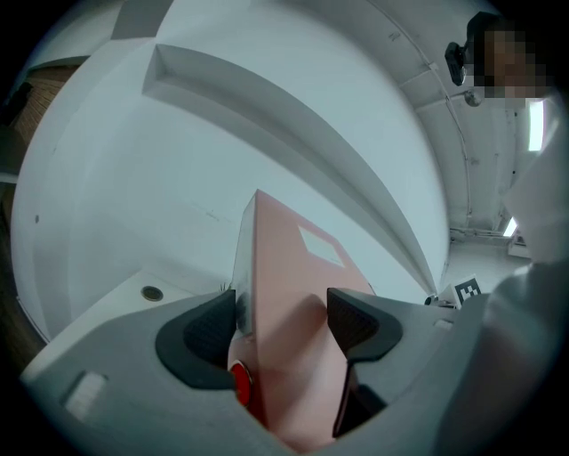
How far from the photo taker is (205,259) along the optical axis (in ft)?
1.353

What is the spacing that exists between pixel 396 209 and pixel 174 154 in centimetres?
105.5

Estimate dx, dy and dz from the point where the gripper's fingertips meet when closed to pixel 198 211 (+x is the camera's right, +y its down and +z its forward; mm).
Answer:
(-293, -102, 291)

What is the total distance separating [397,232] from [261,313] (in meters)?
1.190

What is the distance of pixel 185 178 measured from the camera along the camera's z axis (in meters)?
0.376

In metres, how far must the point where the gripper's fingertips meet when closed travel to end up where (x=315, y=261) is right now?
0.031

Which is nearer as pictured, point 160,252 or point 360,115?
point 160,252

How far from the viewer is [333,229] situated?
0.627 metres

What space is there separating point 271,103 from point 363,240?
81.6 cm

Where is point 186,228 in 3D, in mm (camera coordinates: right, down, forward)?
(-323, 7, 385)

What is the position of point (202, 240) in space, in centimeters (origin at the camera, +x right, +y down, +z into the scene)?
(-27.5, 4.6, 40.7)

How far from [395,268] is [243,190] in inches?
51.72

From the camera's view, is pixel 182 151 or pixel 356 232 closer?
pixel 182 151

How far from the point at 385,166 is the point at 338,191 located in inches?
10.49

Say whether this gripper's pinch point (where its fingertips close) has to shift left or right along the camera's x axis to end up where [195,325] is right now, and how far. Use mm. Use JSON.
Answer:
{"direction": "left", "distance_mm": 46}

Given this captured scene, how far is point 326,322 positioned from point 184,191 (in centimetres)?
50.3

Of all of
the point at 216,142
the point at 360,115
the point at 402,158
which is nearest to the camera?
the point at 216,142

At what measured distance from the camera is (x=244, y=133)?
1.462 feet

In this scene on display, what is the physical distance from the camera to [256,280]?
0.263 feet

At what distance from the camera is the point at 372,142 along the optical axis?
1.573 ft

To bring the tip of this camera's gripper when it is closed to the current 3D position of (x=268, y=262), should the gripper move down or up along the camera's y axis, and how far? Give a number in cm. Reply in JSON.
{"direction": "up", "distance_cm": 2.7}

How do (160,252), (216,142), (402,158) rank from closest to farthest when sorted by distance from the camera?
(160,252) < (216,142) < (402,158)

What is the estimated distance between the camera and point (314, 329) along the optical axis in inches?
3.02

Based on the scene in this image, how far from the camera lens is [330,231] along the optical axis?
2.031ft

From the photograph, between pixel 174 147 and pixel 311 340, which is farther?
pixel 174 147

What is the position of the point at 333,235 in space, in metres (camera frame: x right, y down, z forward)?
(0.240, 0.045, 0.628)

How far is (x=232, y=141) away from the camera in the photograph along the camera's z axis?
0.431 metres
